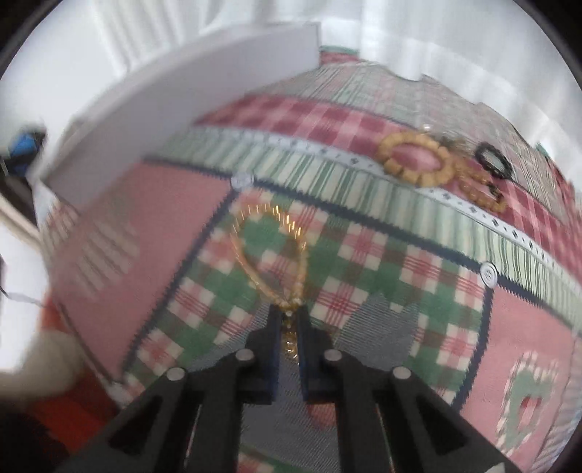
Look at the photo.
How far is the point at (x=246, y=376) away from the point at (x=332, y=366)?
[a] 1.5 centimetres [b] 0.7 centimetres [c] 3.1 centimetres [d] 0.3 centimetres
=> c
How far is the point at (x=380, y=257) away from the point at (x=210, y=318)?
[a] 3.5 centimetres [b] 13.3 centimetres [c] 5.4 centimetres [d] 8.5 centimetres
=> b
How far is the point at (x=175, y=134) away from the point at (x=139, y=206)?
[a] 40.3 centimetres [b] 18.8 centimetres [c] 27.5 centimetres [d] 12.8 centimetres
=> d
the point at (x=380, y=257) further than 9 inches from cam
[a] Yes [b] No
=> b
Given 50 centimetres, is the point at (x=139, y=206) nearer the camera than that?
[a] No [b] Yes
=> b
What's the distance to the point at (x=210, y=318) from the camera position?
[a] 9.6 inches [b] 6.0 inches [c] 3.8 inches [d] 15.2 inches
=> b
